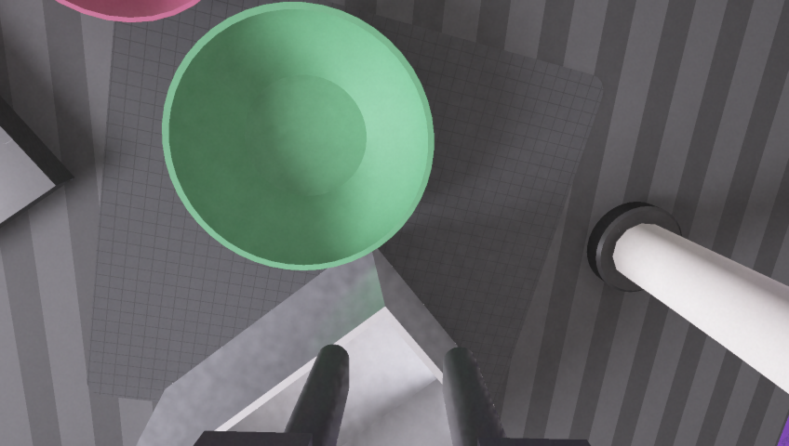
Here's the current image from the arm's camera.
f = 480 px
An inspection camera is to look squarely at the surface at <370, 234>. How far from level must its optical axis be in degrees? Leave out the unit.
24
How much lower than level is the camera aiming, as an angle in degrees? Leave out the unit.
71
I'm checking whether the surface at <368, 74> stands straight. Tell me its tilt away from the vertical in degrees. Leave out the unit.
45
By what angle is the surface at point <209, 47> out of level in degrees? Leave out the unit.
72
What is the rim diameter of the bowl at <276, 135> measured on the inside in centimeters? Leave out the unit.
19.0
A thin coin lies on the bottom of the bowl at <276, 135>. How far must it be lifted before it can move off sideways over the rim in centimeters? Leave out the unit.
5.6
